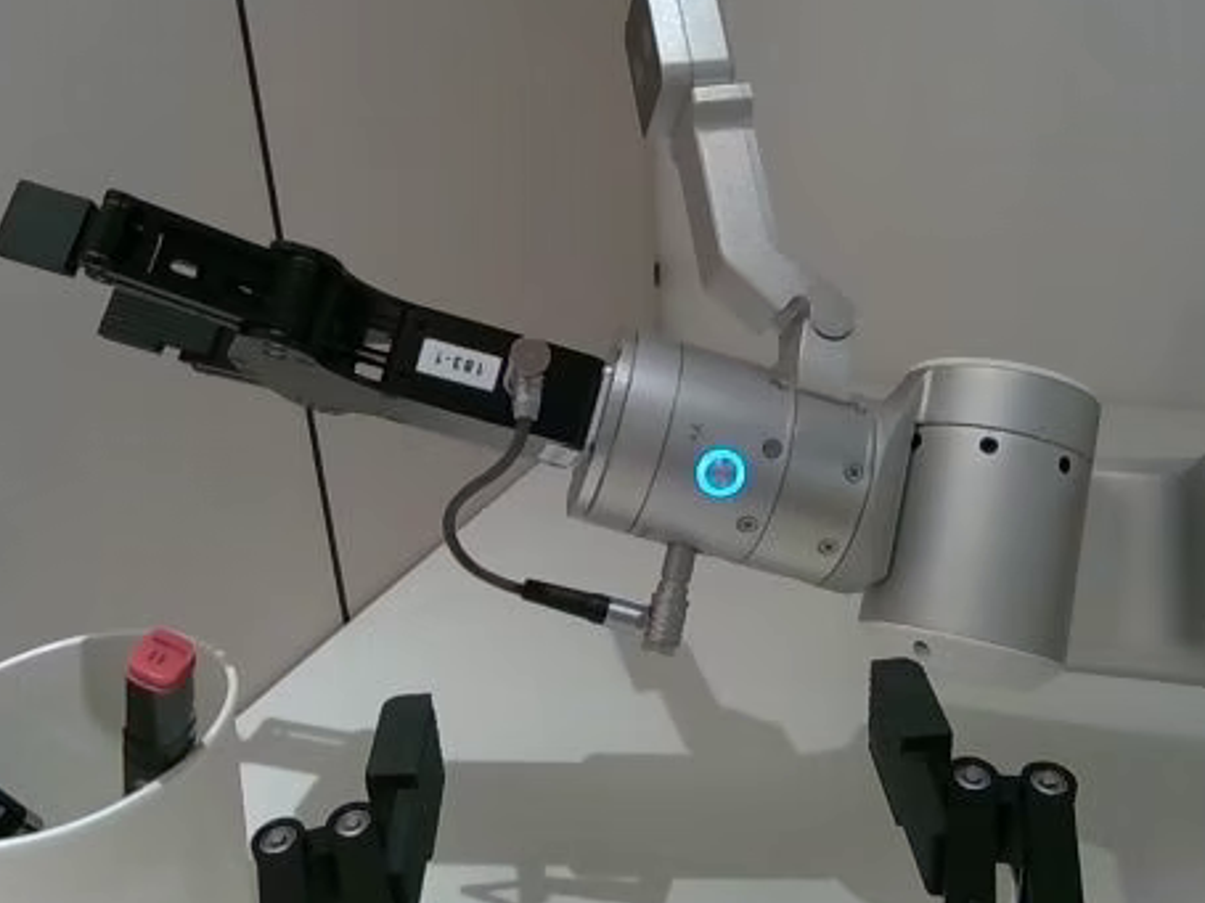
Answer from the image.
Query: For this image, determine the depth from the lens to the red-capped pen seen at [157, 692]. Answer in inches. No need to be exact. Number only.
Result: 9
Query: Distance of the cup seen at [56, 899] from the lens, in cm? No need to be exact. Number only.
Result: 24
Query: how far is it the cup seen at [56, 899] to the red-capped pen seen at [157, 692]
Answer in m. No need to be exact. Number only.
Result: 0.06
